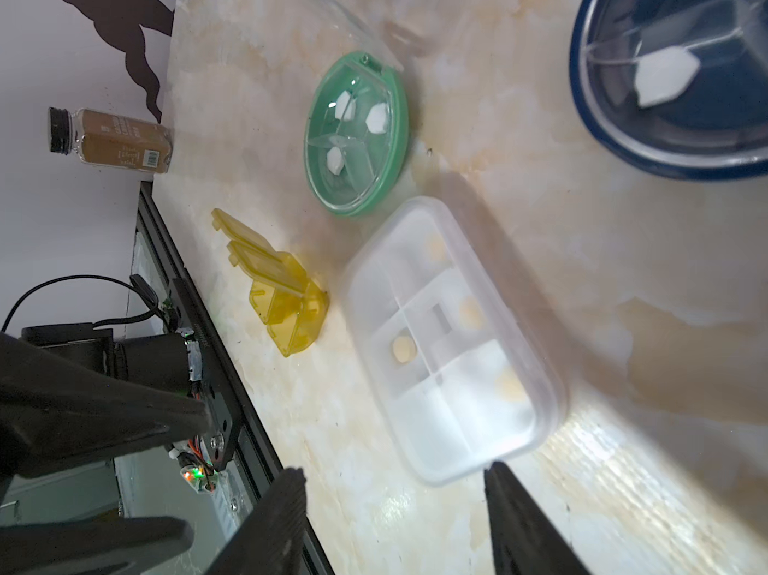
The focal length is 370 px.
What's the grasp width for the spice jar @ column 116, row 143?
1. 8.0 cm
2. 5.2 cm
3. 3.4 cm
2. 5.2 cm
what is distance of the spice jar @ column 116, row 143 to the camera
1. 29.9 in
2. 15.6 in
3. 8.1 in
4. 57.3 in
2. 15.6 in
